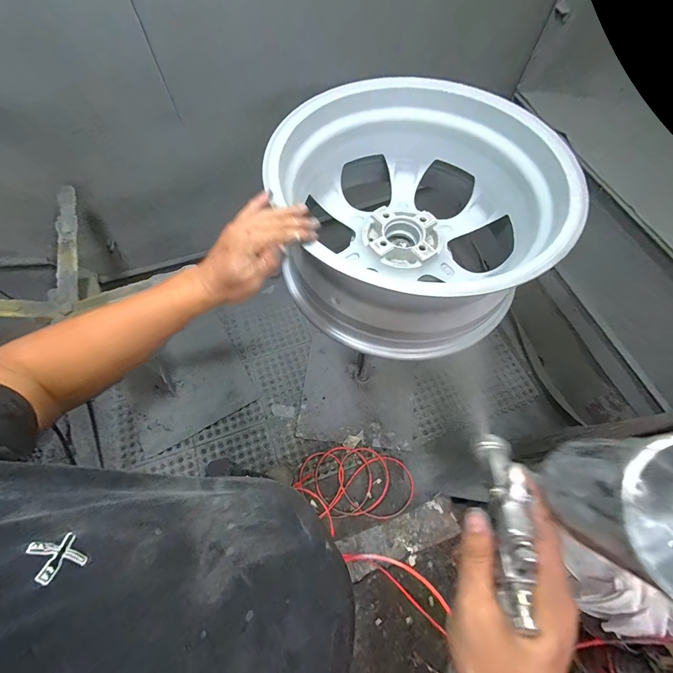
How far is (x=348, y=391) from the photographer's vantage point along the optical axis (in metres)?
1.43

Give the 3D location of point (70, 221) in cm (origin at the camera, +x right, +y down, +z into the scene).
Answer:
(-71.8, -31.1, 87.1)

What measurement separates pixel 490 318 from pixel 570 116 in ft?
3.79

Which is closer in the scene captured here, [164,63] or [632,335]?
[164,63]

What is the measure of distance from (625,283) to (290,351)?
1345mm

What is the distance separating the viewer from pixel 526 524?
219mm

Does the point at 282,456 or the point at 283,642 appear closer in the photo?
the point at 283,642

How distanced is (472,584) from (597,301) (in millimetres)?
1395

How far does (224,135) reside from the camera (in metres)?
1.01

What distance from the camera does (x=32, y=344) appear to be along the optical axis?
0.33 metres

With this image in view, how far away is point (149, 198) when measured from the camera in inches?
42.77

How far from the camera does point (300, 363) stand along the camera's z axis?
4.952ft

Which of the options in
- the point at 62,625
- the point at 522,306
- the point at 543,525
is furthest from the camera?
the point at 522,306

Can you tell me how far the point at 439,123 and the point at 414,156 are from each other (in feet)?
0.24

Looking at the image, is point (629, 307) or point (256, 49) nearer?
point (256, 49)

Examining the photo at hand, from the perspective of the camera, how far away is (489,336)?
1533 mm

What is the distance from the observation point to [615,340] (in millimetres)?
1186

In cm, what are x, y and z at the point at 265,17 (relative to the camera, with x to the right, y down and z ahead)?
(-18.2, -81.3, 82.0)

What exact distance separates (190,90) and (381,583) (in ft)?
5.51

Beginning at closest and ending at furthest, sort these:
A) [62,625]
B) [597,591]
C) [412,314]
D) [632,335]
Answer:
1. [62,625]
2. [412,314]
3. [597,591]
4. [632,335]

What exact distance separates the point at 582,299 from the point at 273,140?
1339mm

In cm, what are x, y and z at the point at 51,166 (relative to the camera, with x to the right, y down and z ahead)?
(-78.3, -46.7, 88.6)

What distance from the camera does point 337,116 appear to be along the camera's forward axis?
0.58 meters
